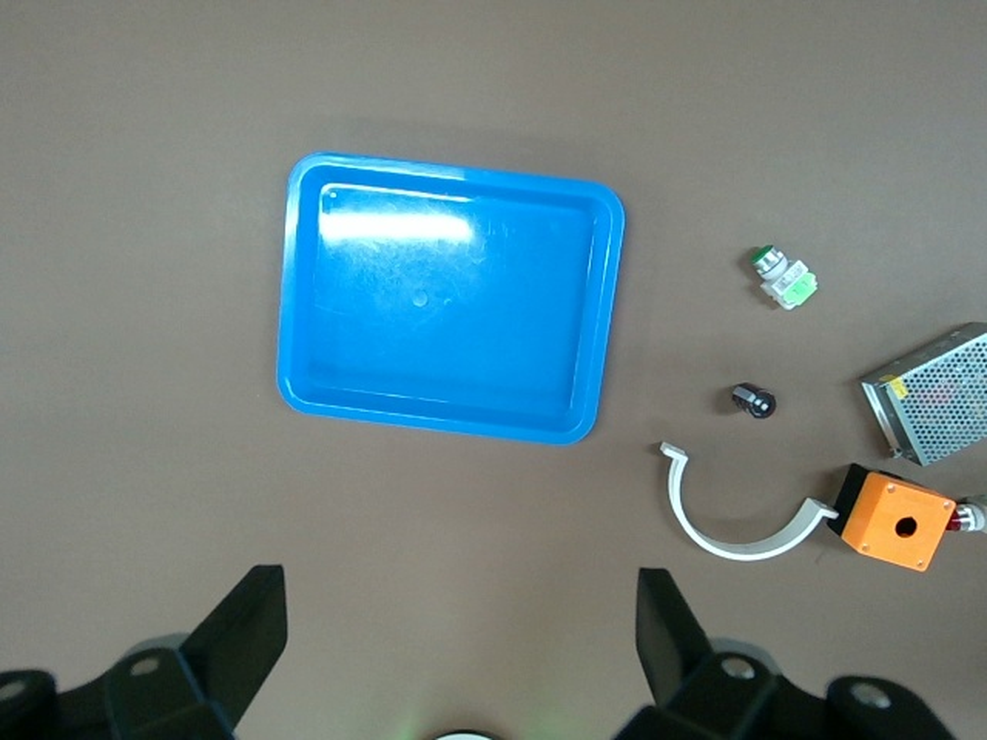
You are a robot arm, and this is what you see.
The camera is separated from the capacitor at 759,401 by 23.1 inches.
Looking through the camera, the blue tray is about 24.6 inches away.
Side to side, the width of the blue tray is about 13.2 inches.
